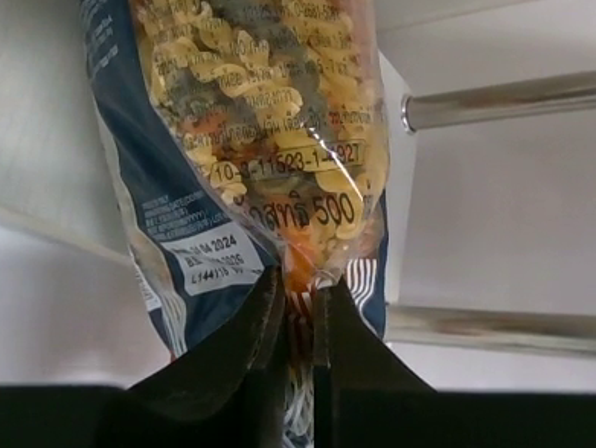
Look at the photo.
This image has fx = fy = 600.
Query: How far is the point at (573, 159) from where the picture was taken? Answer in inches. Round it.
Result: 17 in
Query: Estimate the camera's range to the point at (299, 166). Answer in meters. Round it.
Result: 0.13 m
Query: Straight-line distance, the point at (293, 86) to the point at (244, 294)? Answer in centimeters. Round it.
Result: 5 cm
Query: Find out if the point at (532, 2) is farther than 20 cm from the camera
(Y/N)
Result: Y
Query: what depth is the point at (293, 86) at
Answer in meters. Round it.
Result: 0.13 m
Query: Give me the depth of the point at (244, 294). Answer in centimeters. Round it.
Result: 15 cm
